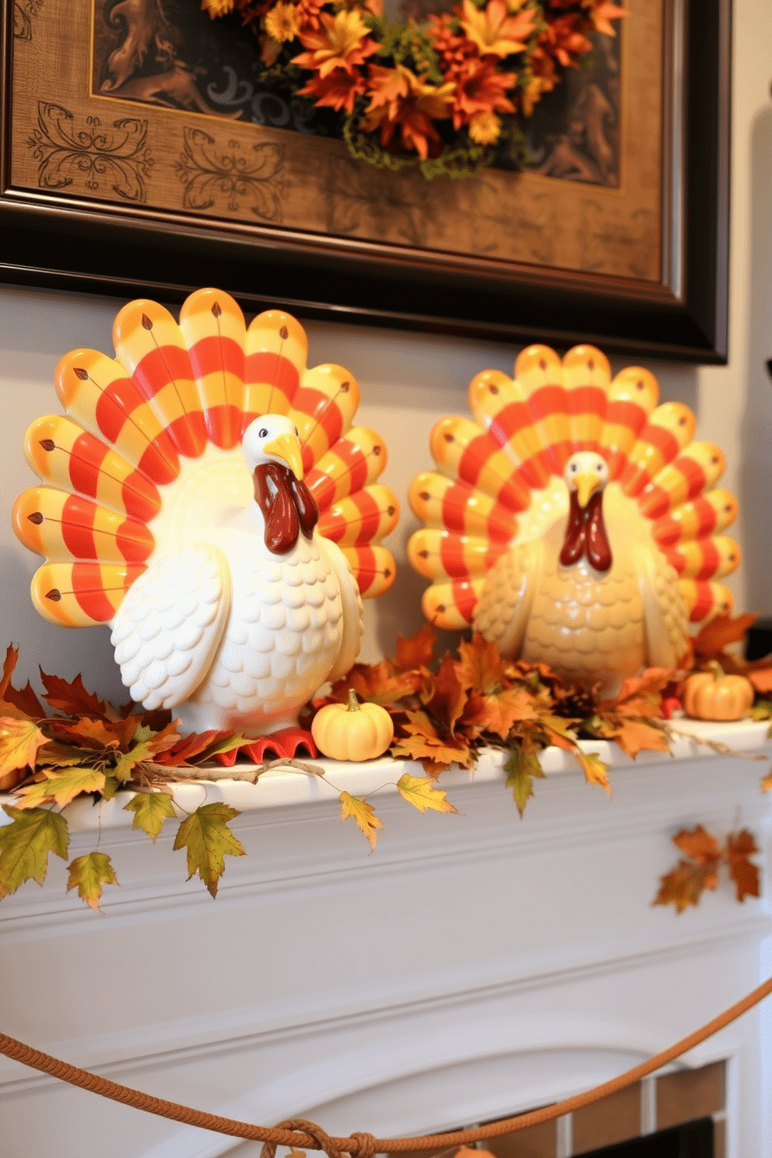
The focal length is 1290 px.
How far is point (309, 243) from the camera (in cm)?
104.1
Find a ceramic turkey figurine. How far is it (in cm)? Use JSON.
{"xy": [208, 512], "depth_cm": 91.5}
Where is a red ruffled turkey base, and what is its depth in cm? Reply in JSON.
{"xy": [272, 745], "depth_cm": 88.1}
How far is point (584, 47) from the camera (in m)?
1.121
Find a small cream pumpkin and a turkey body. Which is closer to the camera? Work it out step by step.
Small cream pumpkin: pixel (352, 730), depth ≈ 87.8 cm
Turkey body: pixel (586, 605), depth ≈ 97.7 cm
Depths: 87.8 < 97.7
Closer to the camera: small cream pumpkin
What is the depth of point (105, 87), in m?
0.969
